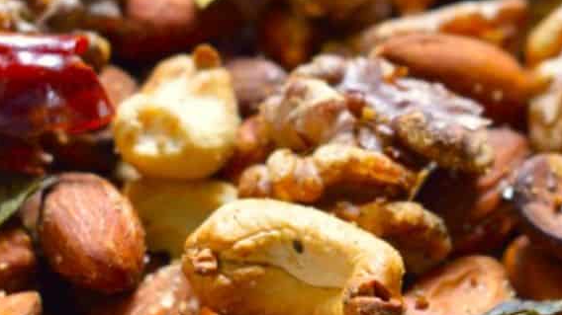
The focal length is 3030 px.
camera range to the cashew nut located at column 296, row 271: 31.6 centimeters
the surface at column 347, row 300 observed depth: 31.2 centimeters
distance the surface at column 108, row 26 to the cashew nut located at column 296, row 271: 5.2 centimeters
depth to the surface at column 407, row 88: 33.8 centimeters
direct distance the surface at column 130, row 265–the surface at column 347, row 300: 2.7 centimeters
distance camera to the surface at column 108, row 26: 35.2 centimeters
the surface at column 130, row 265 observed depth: 32.5 centimeters
